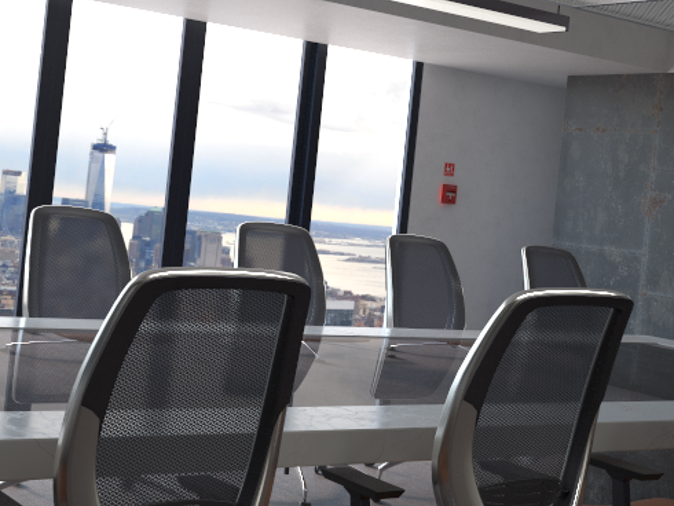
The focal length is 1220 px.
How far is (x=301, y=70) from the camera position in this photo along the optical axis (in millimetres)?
9946

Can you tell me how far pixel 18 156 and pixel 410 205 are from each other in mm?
3635

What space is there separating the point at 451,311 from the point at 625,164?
14.0 feet

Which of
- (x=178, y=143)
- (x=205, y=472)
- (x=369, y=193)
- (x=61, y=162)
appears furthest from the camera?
(x=369, y=193)

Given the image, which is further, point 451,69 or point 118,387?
point 451,69

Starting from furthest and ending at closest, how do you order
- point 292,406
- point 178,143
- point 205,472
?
point 178,143 > point 292,406 > point 205,472

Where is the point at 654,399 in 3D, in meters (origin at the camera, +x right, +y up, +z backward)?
(1.05, -0.48, -4.23)

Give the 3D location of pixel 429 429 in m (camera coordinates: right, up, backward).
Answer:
(0.23, -0.45, -3.19)

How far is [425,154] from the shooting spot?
10.7 metres

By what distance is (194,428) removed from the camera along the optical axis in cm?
243

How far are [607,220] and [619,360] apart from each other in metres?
4.91

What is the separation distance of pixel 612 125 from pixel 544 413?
738 centimetres

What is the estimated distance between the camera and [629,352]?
570cm

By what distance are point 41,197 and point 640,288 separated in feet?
15.3

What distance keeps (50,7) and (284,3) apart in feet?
6.03

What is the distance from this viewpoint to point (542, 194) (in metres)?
11.7

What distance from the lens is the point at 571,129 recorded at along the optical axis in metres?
10.4

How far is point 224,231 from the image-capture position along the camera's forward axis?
31.6 ft

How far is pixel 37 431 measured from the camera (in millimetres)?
2590

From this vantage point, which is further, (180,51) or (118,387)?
(180,51)

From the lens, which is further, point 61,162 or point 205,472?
point 61,162

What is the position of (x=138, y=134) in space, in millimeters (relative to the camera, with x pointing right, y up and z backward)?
(-1496, 895, -9076)

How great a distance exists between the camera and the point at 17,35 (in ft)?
27.6
